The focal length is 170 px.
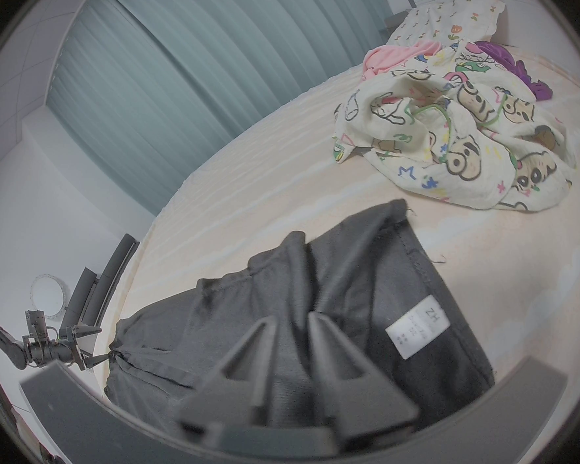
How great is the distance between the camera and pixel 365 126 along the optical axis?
0.433ft

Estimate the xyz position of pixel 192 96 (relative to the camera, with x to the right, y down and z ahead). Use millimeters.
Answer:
(-799, -1111, 1041)

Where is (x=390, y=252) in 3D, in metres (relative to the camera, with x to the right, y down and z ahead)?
(0.068, 0.014, 0.105)

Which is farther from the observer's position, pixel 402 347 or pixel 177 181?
pixel 177 181

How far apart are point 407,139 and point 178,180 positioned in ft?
6.983

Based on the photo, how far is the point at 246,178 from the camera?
34.1cm

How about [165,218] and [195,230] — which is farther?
[165,218]

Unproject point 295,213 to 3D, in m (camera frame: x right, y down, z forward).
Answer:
(0.006, -0.020, 0.181)

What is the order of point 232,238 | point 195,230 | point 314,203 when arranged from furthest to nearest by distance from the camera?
1. point 195,230
2. point 232,238
3. point 314,203

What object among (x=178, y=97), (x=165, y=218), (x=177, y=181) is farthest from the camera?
(x=177, y=181)

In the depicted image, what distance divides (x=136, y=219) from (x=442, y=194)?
278.7cm

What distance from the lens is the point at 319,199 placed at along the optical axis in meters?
0.174

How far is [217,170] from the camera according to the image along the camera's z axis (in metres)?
0.598

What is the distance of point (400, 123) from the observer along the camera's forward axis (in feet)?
0.357

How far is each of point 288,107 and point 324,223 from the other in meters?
0.805

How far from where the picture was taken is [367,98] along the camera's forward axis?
0.370ft

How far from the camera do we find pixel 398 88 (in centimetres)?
9.6

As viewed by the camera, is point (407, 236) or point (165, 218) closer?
point (407, 236)

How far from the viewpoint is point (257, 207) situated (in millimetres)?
236

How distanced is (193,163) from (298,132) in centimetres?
159.9

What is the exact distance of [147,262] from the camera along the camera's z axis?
427mm

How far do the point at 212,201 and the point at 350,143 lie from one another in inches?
12.96

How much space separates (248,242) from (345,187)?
12.4cm
